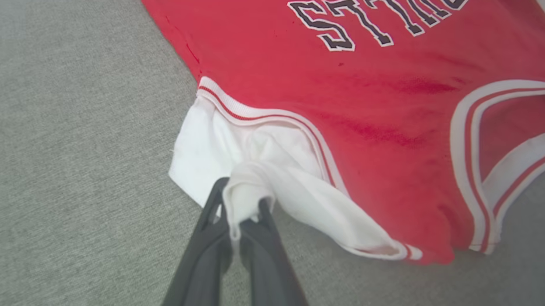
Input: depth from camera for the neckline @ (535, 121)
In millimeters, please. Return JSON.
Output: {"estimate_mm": 208}
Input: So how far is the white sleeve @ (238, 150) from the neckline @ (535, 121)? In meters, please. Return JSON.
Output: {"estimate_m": 0.210}
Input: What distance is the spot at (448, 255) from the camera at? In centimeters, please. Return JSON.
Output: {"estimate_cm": 15.5}
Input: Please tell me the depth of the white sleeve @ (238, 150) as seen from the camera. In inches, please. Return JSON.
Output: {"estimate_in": 6.1}
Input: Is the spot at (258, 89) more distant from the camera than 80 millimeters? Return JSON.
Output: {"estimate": true}
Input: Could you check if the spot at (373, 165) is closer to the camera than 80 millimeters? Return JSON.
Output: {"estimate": false}
